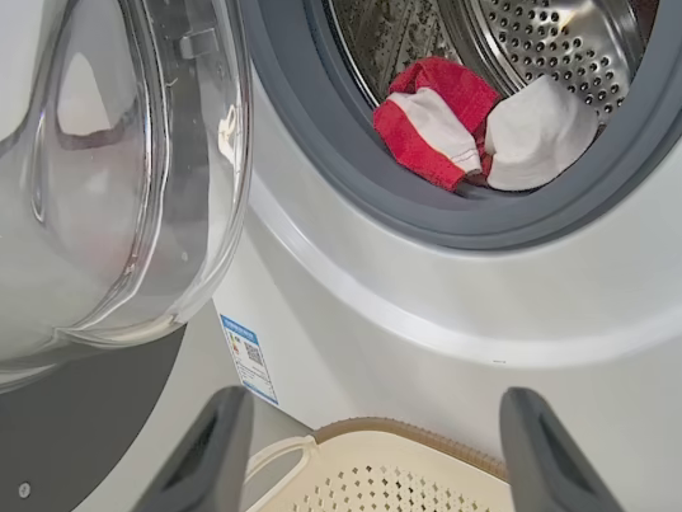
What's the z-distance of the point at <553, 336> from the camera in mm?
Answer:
382mm
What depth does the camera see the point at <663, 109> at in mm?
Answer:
286mm
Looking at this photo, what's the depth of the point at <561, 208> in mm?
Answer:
343mm
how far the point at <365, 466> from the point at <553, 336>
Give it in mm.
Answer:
215mm
